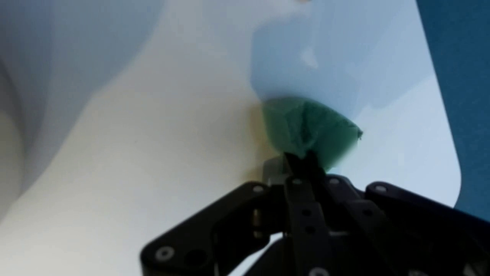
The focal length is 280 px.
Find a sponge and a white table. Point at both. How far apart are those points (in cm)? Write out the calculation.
Sponge: at (329, 127), depth ≈ 15.8 cm
White table: at (160, 153), depth ≈ 16.4 cm
Gap in the image plane ≈ 9.8 cm
Depth gap = 16.4 - 15.8 = 0.6 cm
Total distance = sqrt(gap in the image plane^2 + depth gap^2) = sqrt(9.8^2 + 0.6^2) = 9.8 cm
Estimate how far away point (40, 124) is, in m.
0.146
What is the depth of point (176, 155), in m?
0.166
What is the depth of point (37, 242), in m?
0.163
